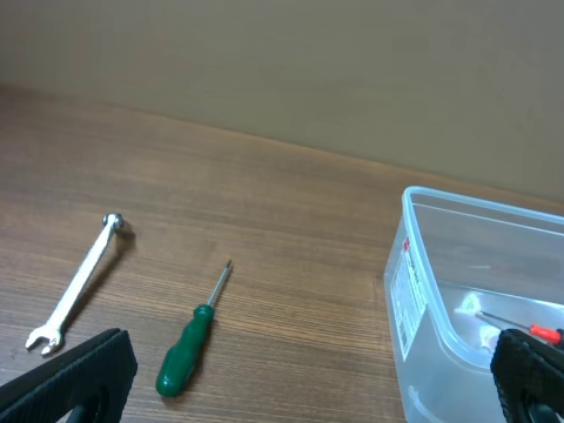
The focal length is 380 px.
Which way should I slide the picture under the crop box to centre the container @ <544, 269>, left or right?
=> left
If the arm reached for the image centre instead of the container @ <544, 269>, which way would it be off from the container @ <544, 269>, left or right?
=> left
